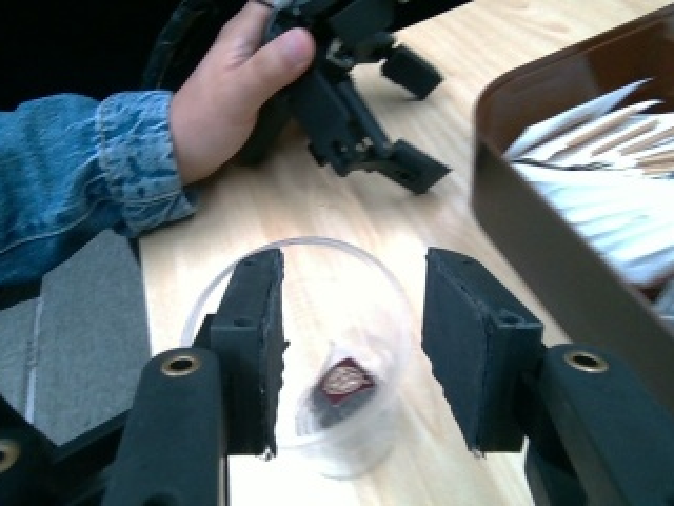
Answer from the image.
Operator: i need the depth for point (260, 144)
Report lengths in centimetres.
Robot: 30.5 cm or so.
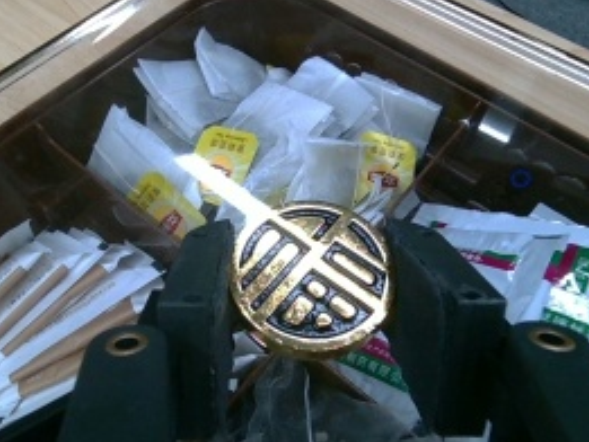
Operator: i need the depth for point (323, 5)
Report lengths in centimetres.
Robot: 21.9 cm or so.
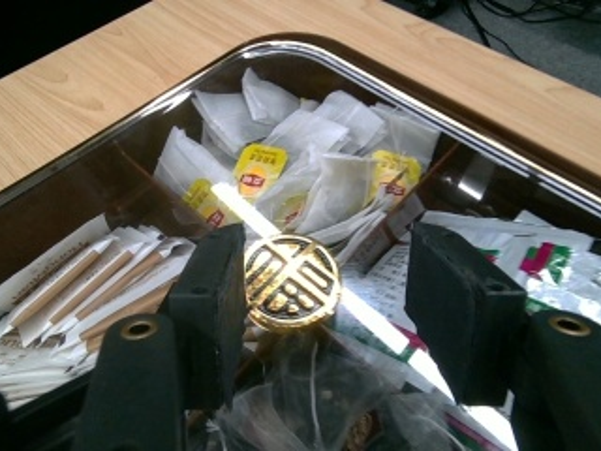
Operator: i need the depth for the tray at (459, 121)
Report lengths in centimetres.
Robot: 20.5 cm or so.
